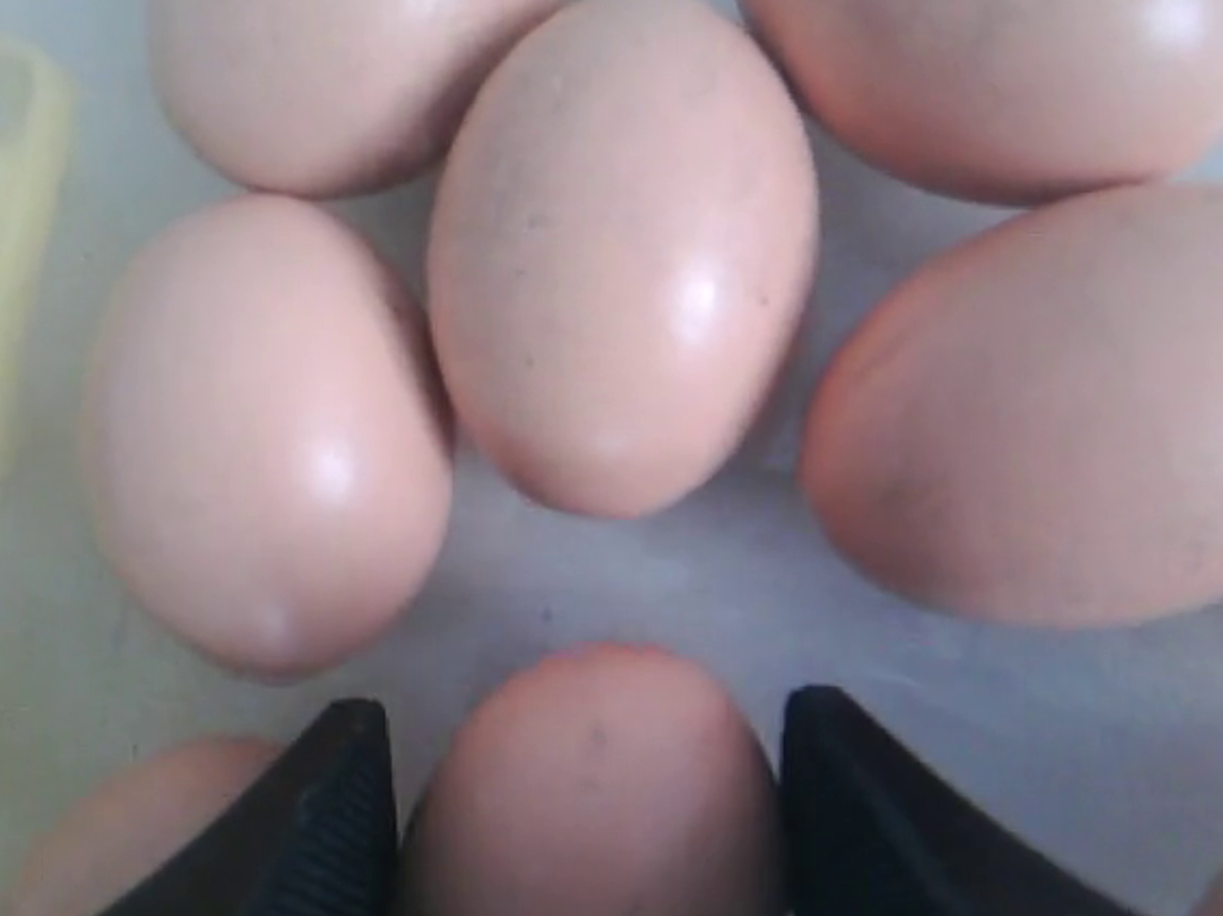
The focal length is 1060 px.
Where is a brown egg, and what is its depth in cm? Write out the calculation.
Location: (267, 460)
Edges: (210, 207), (316, 670)
Apparent span = √((316 − 210)² + (670 − 207)²) = 475 px
Actual span ≈ 5.4 cm
Depth = focal length × actual span / apparent span = 1060 × 5.4 / 475 = 12.1 cm
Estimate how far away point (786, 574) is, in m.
0.144
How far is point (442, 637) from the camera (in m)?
0.153
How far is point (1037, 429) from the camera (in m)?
0.094
